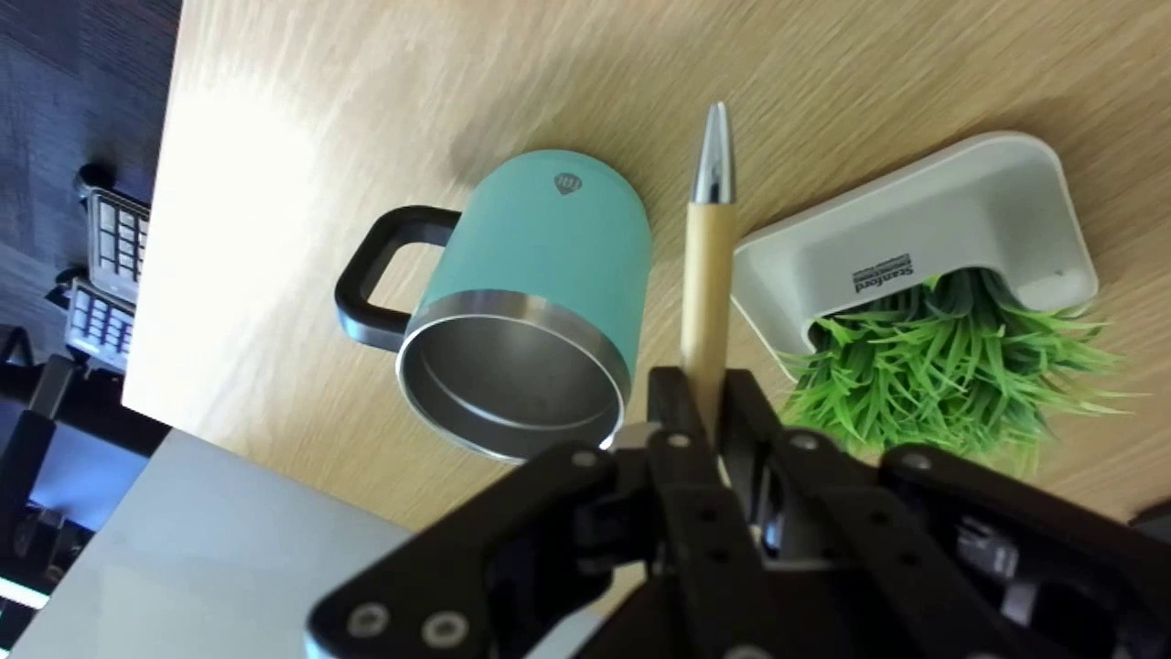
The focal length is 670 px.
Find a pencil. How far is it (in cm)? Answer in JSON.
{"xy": [705, 302], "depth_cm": 16.0}
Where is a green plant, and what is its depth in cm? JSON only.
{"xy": [951, 366], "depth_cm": 26.4}
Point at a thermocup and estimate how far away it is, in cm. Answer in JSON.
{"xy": [558, 239], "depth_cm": 25.6}
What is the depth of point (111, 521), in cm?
64.9
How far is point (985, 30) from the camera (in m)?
0.239
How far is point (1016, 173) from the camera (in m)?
0.263
